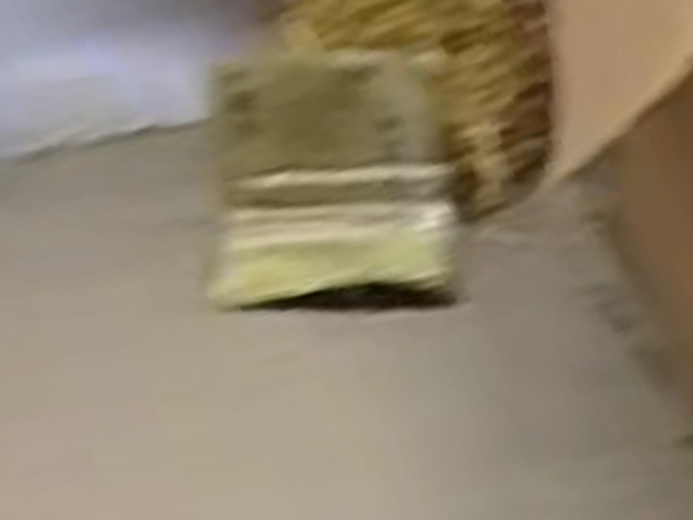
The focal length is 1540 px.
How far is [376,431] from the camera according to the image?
799 mm

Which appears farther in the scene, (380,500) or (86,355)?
(86,355)

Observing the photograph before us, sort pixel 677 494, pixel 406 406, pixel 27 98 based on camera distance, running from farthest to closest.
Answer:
pixel 27 98 → pixel 406 406 → pixel 677 494

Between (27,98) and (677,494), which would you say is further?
(27,98)

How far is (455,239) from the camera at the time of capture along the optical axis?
3.041ft

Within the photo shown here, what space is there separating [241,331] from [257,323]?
0.010 m

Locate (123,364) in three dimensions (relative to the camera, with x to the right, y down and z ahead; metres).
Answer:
(-0.126, 0.059, 0.881)

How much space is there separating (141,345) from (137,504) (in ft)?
0.442

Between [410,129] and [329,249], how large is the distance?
94 millimetres

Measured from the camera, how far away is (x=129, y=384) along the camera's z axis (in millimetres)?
869

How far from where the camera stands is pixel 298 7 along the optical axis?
97.3 cm

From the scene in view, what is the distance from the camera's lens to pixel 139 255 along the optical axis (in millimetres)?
937

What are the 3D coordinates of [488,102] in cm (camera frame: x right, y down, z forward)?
(8.8, -9.7, 95.3)

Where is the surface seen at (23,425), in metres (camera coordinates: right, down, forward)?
(-0.175, 0.090, 0.851)

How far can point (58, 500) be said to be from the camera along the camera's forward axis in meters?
0.797

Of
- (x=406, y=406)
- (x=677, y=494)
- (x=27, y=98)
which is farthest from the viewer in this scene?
(x=27, y=98)

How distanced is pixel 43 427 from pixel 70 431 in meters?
0.015

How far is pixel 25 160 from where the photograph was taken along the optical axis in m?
1.036

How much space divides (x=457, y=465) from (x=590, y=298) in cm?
16.5

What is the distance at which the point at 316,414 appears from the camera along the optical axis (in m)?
0.818

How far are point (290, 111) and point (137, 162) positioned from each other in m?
0.139

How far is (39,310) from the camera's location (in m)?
0.913
